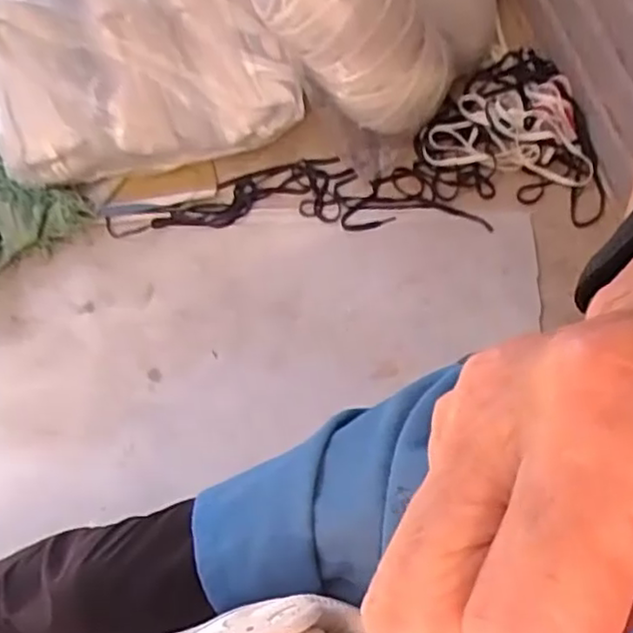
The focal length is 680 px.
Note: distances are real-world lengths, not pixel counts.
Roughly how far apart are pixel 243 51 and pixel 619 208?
0.56 m

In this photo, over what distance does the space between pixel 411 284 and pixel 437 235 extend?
89 millimetres

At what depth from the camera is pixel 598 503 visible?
0.286 feet

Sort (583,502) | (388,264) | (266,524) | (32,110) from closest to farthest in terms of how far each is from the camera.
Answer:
(583,502)
(266,524)
(388,264)
(32,110)

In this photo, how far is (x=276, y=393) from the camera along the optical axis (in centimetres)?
82.6

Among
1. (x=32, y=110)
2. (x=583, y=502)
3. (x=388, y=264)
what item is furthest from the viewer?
(x=32, y=110)

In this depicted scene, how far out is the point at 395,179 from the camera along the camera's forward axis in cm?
102.6

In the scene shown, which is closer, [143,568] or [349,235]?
[143,568]

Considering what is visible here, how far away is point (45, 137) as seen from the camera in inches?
40.31

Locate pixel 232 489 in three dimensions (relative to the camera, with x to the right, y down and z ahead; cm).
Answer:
(-4.7, 10.1, 38.8)

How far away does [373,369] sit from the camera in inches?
32.85

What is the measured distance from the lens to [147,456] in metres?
0.81

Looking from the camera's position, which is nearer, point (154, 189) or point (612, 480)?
point (612, 480)

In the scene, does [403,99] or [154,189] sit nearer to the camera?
[403,99]

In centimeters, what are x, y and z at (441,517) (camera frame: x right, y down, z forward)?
(2.0, 3.3, 10.4)

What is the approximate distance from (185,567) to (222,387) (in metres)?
0.49

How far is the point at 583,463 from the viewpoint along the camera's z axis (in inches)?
3.53

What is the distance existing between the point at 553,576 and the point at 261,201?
98.7 centimetres

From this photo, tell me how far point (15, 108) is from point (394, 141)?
505 mm

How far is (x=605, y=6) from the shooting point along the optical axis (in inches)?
35.08

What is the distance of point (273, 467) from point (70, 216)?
71.3 centimetres

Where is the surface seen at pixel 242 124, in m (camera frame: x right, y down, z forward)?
(-0.094, -0.253, 1.056)

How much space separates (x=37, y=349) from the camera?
3.083 ft
